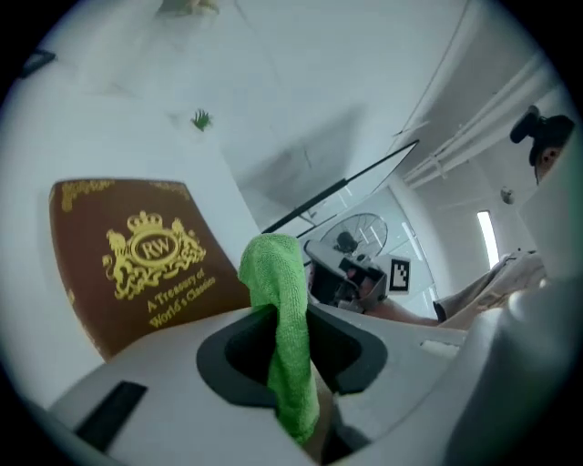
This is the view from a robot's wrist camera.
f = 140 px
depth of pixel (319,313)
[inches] 3.2 in
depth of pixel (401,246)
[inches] 85.3 in
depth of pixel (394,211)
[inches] 85.9 in
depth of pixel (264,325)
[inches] 3.1 in
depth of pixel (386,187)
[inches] 86.6 in
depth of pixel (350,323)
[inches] 2.5 in
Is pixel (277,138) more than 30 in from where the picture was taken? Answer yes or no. no
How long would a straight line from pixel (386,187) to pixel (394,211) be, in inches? 18.5 in
